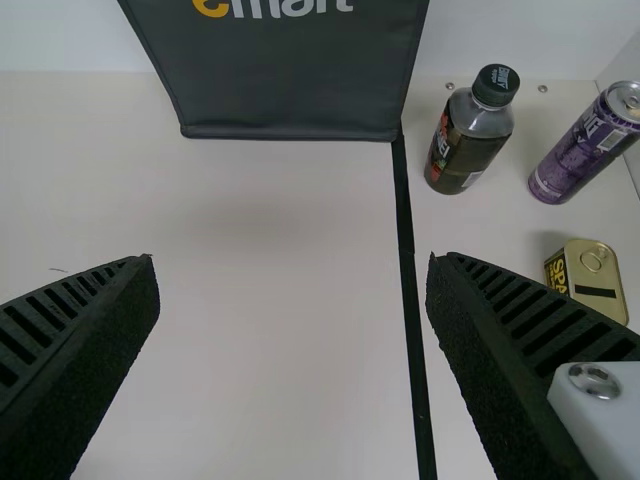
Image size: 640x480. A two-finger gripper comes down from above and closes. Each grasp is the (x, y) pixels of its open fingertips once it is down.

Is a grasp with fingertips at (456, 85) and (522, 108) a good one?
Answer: Yes

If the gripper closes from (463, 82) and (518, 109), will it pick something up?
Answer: Yes

